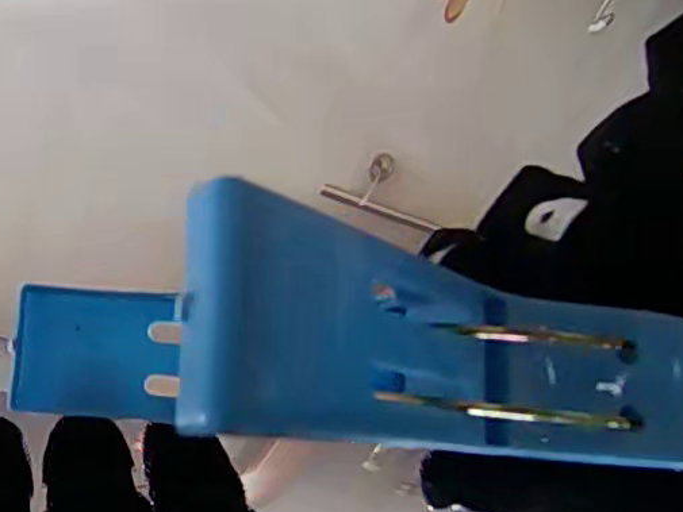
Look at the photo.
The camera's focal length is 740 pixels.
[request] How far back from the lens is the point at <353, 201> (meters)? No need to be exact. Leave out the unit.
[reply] 0.80
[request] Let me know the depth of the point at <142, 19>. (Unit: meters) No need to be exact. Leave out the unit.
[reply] 0.60
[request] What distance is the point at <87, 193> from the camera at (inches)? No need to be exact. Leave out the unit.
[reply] 25
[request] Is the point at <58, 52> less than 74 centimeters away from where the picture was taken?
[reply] yep
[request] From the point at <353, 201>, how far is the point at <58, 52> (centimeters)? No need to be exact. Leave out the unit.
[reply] 34
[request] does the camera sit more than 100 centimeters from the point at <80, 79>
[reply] nope
